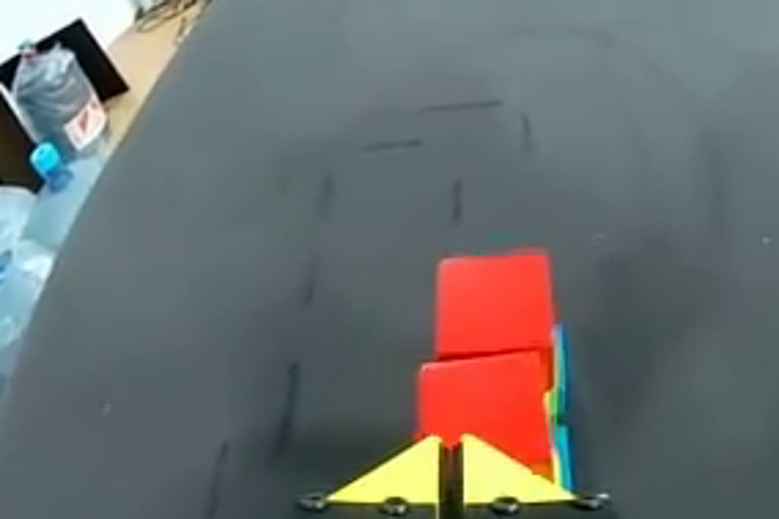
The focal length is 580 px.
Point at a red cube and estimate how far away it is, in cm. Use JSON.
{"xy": [473, 396], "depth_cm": 13.3}
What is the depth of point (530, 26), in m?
0.467
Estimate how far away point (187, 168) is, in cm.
40.6
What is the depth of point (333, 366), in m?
0.281
